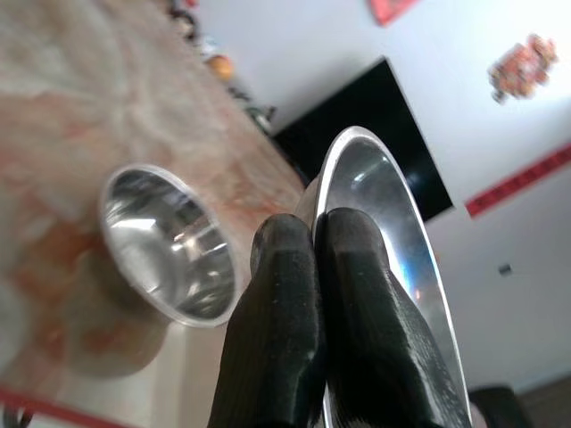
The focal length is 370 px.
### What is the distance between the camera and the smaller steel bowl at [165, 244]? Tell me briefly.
I'd estimate 30.5 centimeters.

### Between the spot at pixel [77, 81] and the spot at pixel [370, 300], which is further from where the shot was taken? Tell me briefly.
The spot at pixel [77, 81] is further away.

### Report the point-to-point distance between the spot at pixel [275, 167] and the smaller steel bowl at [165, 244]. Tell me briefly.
The distance is about 69.5 centimeters.

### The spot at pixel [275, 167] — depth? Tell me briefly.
Roughly 97.8 centimeters.

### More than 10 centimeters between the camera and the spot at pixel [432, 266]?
yes

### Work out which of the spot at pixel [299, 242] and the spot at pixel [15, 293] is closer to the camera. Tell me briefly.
It looks like the spot at pixel [299, 242] is nearer.

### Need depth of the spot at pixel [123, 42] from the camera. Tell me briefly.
It's roughly 52.8 centimeters from the lens.

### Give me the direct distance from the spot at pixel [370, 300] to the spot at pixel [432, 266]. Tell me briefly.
approx 19.8 centimeters

